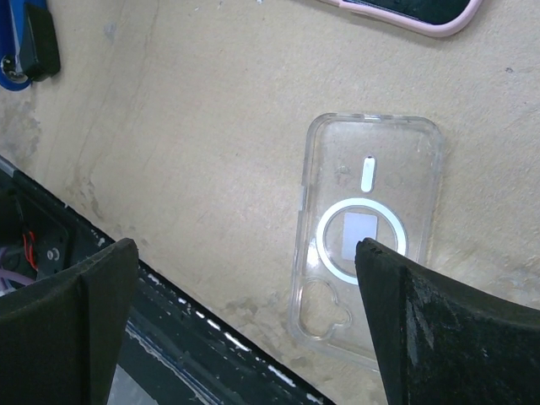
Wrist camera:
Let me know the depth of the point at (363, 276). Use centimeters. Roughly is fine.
about 14 cm
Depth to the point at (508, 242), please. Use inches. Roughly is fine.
about 8 in
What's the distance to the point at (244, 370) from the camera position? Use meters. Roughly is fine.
about 0.28 m
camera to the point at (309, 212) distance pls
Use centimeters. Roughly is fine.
about 24 cm
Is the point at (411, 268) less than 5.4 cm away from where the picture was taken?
no
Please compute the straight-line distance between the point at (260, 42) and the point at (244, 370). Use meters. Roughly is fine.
about 0.24 m
